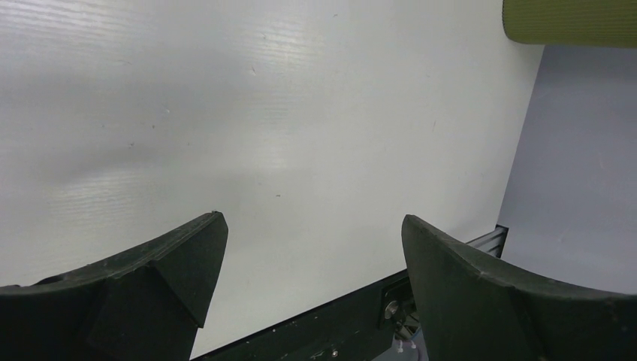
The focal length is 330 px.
- camera-to-pixel (389, 275) minus camera-to-pixel (335, 143)?
1. 0.54 m
2. 0.27 m
3. 0.14 m
4. 0.07 m
- 3.
- Which object, pixel (484, 289) or pixel (373, 36), has more distance to the camera?
1. pixel (484, 289)
2. pixel (373, 36)
- 2.
- pixel (463, 265) vs pixel (38, 96), which is further away
1. pixel (463, 265)
2. pixel (38, 96)
- 2.
- How far off is pixel (300, 316) from whoever took this picture?
1. 0.37 m
2. 0.24 m
- 1.
- Could you tell me how far apart pixel (335, 143) and pixel (463, 265) really are?
1. 0.25 m
2. 0.16 m
- 1.
